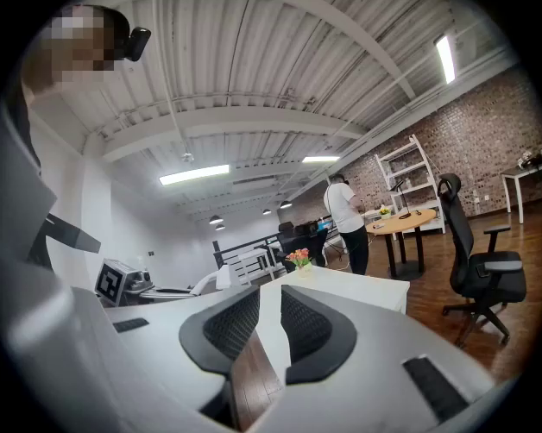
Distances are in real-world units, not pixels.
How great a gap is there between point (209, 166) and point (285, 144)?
74.56 inches

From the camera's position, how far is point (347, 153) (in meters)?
3.328

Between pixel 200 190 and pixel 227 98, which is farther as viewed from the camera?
pixel 200 190

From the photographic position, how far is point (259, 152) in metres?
2.927

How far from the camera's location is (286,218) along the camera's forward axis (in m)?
5.305

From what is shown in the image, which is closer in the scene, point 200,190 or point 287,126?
point 287,126

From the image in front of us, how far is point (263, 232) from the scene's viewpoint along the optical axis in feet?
16.804

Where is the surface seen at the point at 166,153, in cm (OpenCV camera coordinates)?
(-190.6, -115.5, 185.8)

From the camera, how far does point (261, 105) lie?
169.6 centimetres

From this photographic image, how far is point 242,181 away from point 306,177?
2576 millimetres

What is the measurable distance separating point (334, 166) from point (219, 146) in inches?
151.71

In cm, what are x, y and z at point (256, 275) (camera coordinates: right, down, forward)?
(-38.7, 161.0, 336.0)

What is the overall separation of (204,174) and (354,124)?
145.18 inches

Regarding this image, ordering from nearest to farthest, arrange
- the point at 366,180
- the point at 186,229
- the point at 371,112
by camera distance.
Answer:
1. the point at 371,112
2. the point at 366,180
3. the point at 186,229

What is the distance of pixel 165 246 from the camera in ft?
9.280

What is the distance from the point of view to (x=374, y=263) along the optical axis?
1.922 m

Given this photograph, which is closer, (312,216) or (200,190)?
(200,190)

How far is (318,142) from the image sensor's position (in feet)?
10.477

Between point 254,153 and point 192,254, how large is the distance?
416.6 centimetres

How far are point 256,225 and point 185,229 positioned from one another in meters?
2.799

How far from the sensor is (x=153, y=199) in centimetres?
271.5

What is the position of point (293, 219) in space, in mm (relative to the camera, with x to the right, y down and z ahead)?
(911, 127, 5346)

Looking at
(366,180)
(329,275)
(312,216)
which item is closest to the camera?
(329,275)
